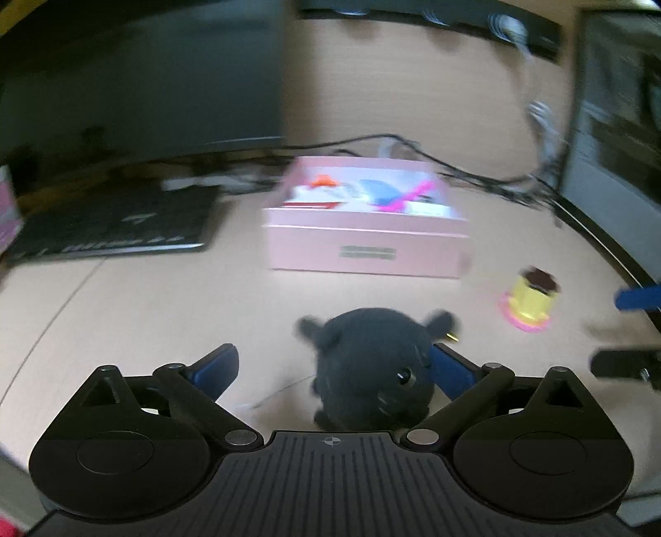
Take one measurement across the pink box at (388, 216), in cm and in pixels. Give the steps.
True size ≈ 19.1 cm
Edge pixels: (263, 210), (467, 220)
Size in pixels = √((467 - 263)² + (220 - 210)²) = 204 px
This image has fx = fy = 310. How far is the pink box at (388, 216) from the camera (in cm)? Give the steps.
Distance from the camera = focal length × true size / size in pixels = 310 × 19.1 / 204 = 29.0 cm
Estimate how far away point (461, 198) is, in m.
0.491
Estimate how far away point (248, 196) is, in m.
0.484
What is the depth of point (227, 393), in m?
0.199
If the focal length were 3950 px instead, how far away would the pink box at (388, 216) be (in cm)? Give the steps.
Distance from the camera = focal length × true size / size in pixels = 3950 × 19.1 / 204 = 369.8 cm
